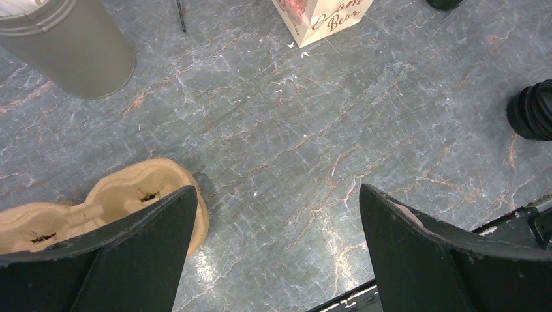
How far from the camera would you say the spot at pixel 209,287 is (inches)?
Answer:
13.5
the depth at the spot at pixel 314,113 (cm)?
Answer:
40.5
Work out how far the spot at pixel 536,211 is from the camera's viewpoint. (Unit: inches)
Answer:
16.5
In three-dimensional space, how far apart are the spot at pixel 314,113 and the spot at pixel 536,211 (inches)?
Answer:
14.5
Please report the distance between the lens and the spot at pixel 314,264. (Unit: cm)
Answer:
36.4
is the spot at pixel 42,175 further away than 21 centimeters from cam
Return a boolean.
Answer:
true
